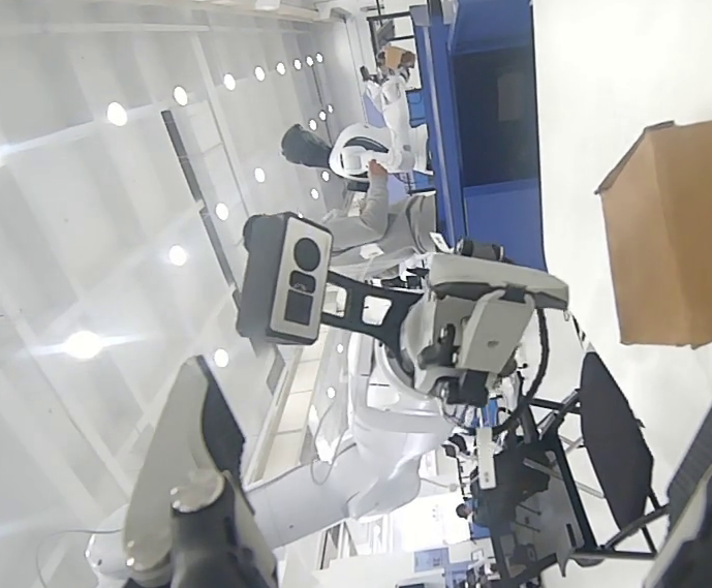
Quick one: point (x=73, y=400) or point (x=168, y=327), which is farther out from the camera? point (x=168, y=327)
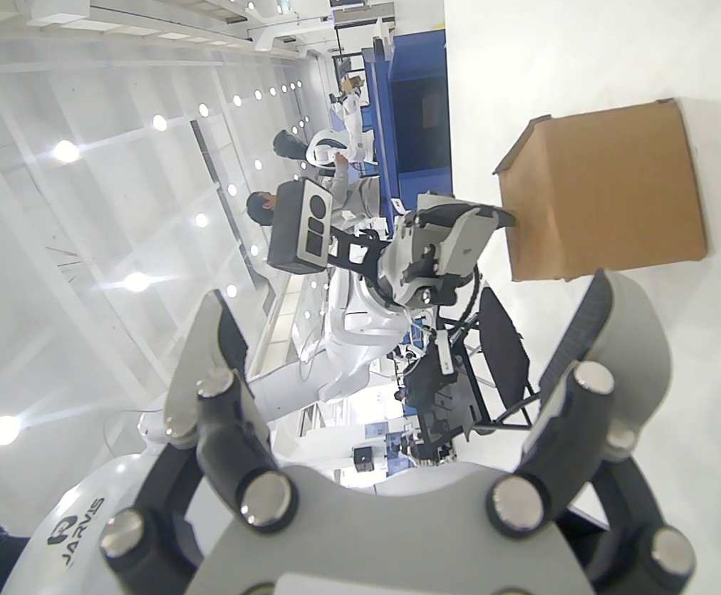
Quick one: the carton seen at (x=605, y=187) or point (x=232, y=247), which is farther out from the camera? point (x=232, y=247)
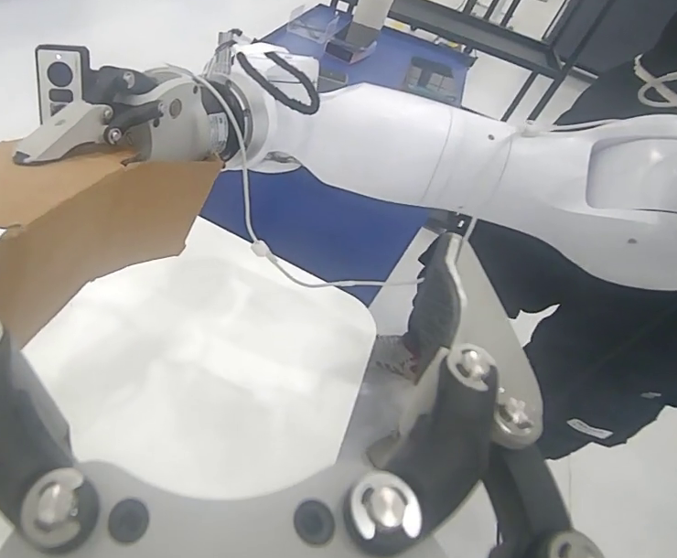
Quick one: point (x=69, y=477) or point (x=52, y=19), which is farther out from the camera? point (x=52, y=19)
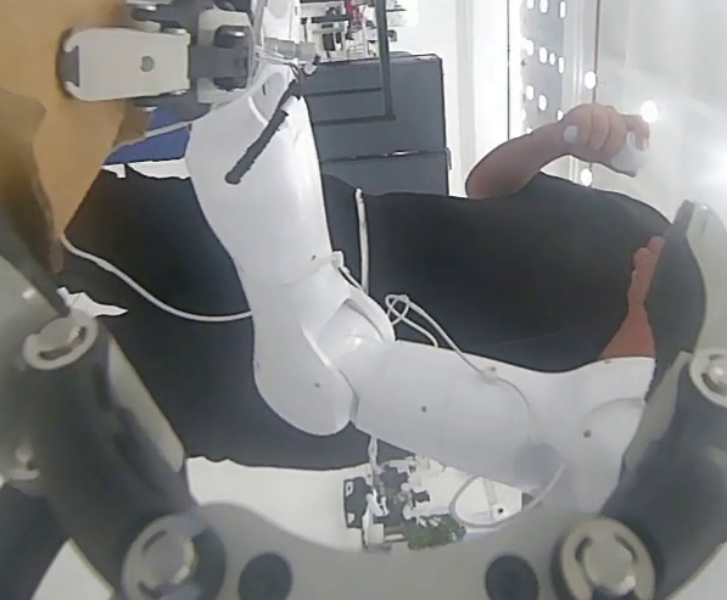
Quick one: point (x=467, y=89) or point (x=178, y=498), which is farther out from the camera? point (x=467, y=89)
